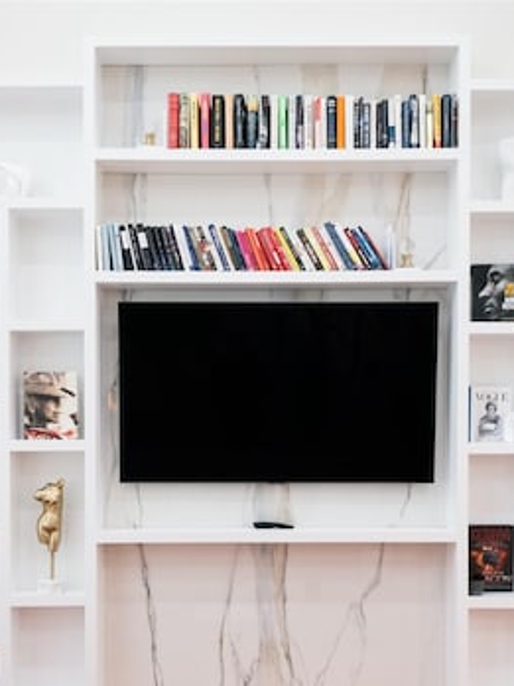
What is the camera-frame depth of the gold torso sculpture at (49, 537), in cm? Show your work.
Opposite edges: (54, 480), (50, 582)
Actual size parallel to the image plane ≈ 37.2 cm
Size in pixels = sqrt((54 - 50)^2 + (582 - 480)^2) = 102 px
Focal length ≈ 950 px
Distance from the camera = focal length * actual size / size in pixels = 950 * 37.2 / 102 = 346.5 cm
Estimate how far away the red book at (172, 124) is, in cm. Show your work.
Opposite edges: (174, 92), (173, 149)
Actual size parallel to the image plane ≈ 20.5 cm
Size in pixels = sqrt((174 - 173)^2 + (149 - 92)^2) = 57 px
Distance from the camera = focal length * actual size / size in pixels = 950 * 20.5 / 57 = 341.7 cm
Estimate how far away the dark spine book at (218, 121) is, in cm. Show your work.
Opposite edges: (218, 94), (218, 148)
Actual size parallel to the image plane ≈ 19.6 cm
Size in pixels = 148 - 94 = 54 px
Distance from the camera = focal length * actual size / size in pixels = 950 * 19.6 / 54 = 344.8 cm
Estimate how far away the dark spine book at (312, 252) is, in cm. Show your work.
Opposite edges: (300, 228), (322, 271)
Actual size parallel to the image plane ≈ 17.7 cm
Size in pixels = sqrt((322 - 300)^2 + (271 - 228)^2) = 48 px
Distance from the camera = focal length * actual size / size in pixels = 950 * 17.7 / 48 = 350.3 cm
